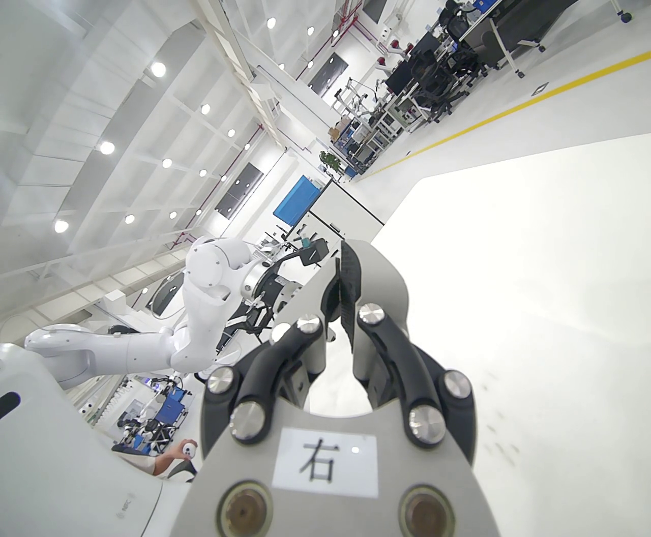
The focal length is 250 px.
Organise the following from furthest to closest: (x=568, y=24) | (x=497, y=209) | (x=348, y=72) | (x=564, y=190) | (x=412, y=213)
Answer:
(x=348, y=72) → (x=568, y=24) → (x=412, y=213) → (x=497, y=209) → (x=564, y=190)

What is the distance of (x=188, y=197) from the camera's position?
18.125 ft

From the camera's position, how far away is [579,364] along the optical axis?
16.4 cm

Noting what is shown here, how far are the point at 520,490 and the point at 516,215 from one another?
11.81 inches

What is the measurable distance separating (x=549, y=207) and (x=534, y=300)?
12.9 centimetres

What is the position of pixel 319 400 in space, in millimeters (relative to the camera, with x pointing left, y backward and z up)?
(8, -448, -284)

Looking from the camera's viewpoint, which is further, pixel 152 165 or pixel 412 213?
pixel 152 165

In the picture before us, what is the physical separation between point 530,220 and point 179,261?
6899 millimetres

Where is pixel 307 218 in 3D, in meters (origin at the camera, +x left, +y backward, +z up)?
(0.149, -2.203, 0.301)

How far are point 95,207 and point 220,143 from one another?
276.3 centimetres

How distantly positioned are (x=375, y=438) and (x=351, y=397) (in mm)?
373

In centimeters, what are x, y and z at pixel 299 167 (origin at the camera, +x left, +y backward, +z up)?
(61.4, -605.0, 210.2)

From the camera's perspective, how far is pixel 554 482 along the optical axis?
132 millimetres

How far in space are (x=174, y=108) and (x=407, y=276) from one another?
16.029 ft

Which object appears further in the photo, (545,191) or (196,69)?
(196,69)

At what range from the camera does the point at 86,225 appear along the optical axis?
371.3 centimetres

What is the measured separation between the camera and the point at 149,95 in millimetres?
3247

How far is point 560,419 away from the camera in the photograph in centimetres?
15.3

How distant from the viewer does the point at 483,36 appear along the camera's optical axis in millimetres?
2748

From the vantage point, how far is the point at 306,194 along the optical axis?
7.895ft

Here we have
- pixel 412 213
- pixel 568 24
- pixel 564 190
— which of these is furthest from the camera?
pixel 568 24

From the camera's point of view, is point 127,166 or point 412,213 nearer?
point 412,213

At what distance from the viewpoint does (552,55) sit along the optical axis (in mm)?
2004
